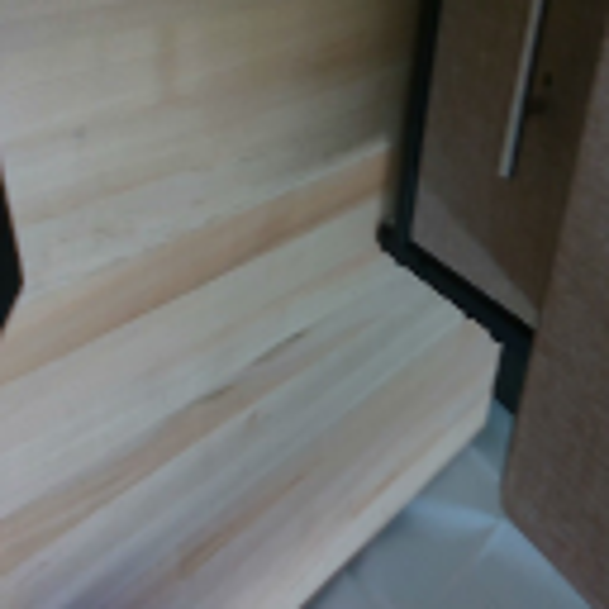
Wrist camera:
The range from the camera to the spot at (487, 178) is 527 millimeters.
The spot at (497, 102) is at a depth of 509 millimeters.
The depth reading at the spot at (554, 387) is 336 millimeters.
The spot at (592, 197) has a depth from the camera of 304 millimeters.
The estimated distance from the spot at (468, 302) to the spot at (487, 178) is 94 millimeters.
